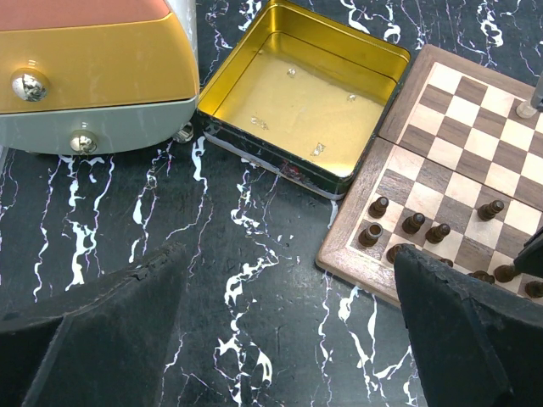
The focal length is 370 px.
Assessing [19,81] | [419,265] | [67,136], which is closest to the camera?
[419,265]

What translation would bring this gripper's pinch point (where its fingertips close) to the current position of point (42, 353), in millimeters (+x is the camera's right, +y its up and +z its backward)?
(-48, -7, 83)

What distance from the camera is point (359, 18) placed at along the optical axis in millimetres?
459

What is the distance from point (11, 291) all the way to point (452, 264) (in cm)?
41.1

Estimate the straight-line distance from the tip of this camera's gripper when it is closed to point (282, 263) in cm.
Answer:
21.0

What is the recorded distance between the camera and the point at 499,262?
1.057 ft

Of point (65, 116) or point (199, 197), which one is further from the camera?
point (199, 197)

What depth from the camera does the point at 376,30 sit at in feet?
1.483

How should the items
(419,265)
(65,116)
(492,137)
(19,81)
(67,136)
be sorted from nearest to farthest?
(419,265)
(19,81)
(65,116)
(67,136)
(492,137)

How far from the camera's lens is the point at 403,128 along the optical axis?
1.223ft

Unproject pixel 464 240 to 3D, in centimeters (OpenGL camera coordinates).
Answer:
(18.1, -3.4, -33.0)

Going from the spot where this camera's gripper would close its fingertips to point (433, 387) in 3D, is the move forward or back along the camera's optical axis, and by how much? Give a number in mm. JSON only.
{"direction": "back", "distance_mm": 45}

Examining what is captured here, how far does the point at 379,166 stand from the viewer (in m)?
0.359

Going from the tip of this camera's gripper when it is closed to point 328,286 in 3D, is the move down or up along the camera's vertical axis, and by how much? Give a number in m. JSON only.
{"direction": "down", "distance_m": 0.060}

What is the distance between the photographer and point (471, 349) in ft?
0.268

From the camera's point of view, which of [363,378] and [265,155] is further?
[265,155]

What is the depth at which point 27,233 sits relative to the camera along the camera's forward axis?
37.5cm

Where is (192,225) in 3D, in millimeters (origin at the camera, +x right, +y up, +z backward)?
(-78, -22, -372)

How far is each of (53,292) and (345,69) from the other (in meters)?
0.385

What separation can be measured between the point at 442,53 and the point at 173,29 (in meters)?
0.309

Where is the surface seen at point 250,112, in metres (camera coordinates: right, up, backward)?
(-0.022, 0.101, -0.410)

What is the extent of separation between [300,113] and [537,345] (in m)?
0.371

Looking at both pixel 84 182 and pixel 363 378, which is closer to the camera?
pixel 363 378

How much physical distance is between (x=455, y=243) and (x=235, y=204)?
216 millimetres

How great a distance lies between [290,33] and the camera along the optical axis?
44.0 cm

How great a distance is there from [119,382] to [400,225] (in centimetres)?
29.3

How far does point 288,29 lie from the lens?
1.425 feet
